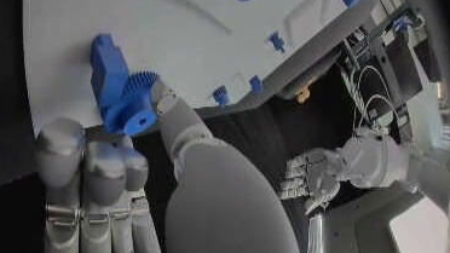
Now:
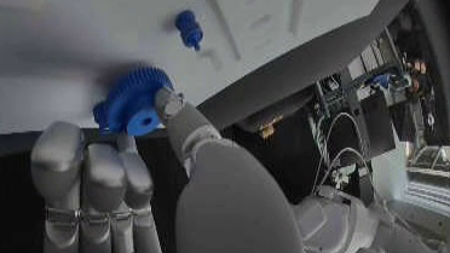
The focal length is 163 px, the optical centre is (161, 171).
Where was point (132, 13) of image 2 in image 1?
[257, 39]
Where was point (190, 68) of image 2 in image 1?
[266, 59]
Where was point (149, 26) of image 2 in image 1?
[260, 43]
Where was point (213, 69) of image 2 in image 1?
[276, 57]
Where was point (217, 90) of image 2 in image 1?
[274, 69]
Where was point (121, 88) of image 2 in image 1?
moved
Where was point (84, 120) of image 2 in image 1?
[205, 101]
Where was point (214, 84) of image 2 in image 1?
[274, 65]
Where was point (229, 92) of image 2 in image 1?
[279, 68]
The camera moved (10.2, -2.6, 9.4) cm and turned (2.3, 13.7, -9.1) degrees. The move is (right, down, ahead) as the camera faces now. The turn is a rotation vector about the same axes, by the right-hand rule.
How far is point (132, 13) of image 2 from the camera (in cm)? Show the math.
Match in image 1: (257, 39)
Lens distortion: too large to triangulate
Depth ≈ 7.3 cm
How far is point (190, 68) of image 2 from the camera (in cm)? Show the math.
Match in image 1: (266, 59)
Lens distortion: too large to triangulate
Depth ≈ 14.7 cm
